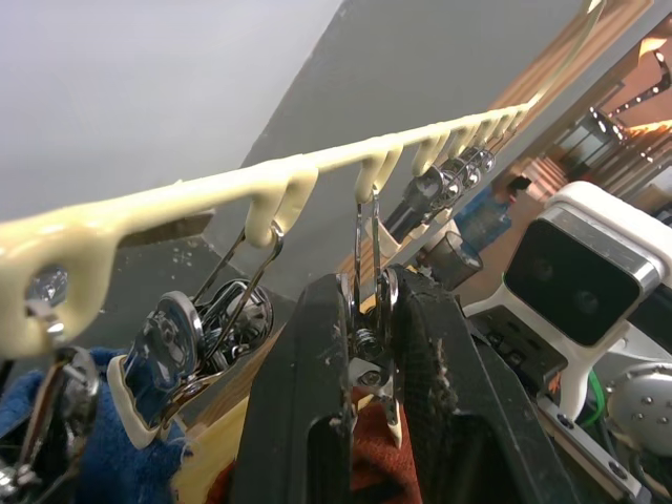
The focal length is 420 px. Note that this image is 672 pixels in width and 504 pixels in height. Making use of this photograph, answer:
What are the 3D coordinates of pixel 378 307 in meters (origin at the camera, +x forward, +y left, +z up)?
(0.095, -0.011, -0.013)

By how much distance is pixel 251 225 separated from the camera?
0.291 feet

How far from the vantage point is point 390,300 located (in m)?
0.093

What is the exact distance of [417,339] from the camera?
0.076 m

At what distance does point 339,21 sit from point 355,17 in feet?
0.143

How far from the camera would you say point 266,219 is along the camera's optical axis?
0.286ft

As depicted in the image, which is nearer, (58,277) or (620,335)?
(58,277)

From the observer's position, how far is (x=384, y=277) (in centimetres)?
9.6

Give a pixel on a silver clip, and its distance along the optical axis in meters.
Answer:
(370, 338), 0.096 meters

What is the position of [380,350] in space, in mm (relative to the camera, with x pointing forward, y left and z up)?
(96, -12, -23)

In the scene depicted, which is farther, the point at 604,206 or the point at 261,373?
the point at 604,206

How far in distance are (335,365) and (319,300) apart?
0.019 meters

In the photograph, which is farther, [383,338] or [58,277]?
[383,338]

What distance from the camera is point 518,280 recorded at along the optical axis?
156 mm

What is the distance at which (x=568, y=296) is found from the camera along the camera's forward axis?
0.466ft

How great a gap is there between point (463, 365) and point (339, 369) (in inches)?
0.79

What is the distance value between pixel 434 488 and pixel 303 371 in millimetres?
30

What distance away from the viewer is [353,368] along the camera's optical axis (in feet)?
0.324
